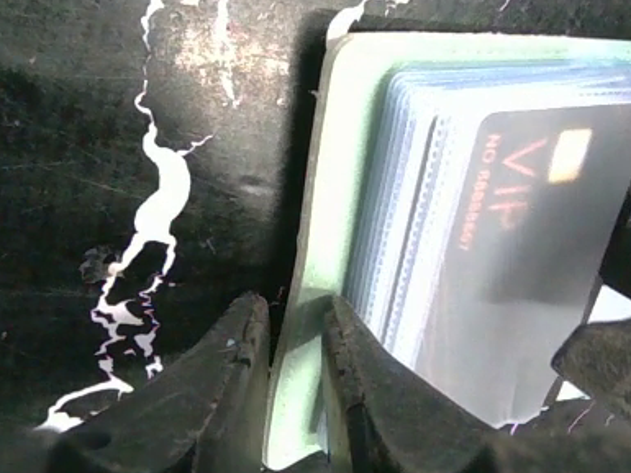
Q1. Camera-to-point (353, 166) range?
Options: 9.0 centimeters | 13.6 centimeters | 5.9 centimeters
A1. 13.6 centimeters

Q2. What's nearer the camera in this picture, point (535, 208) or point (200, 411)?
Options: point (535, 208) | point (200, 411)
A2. point (200, 411)

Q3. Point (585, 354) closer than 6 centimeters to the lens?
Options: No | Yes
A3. No

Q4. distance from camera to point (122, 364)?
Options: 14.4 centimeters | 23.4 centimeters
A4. 14.4 centimeters

